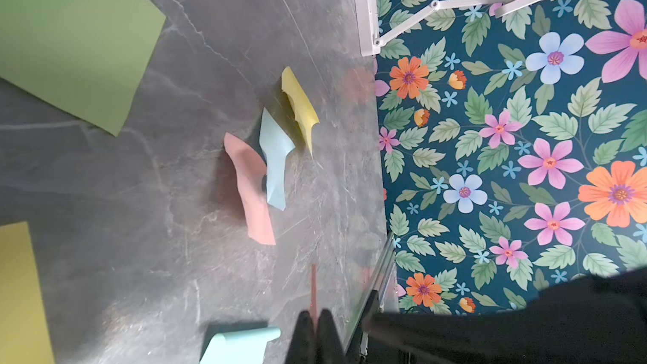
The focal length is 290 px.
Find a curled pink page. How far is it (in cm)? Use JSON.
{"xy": [250, 166], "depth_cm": 23.0}
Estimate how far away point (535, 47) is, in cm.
57.2
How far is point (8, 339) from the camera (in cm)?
10.5
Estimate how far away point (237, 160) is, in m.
0.215
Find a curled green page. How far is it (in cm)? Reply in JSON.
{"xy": [33, 7], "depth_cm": 11.4}
